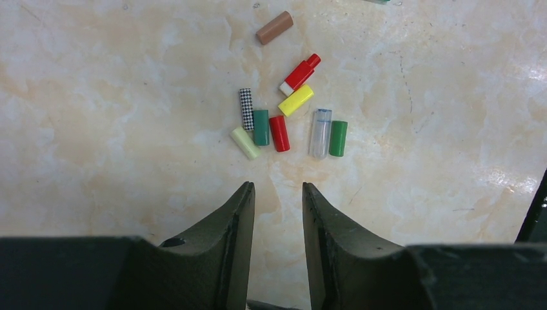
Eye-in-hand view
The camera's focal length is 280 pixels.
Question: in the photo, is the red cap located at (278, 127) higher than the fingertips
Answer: yes

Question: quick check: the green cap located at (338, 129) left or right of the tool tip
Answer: right

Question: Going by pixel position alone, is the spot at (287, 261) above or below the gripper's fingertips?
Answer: below

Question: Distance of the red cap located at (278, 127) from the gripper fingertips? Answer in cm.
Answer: approximately 10cm

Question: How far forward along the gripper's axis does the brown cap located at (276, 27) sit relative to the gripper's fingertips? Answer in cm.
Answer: approximately 14cm

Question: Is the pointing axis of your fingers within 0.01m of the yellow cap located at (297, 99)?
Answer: no

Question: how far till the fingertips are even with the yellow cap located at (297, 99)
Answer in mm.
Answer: approximately 103mm

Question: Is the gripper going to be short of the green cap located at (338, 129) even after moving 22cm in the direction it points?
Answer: no

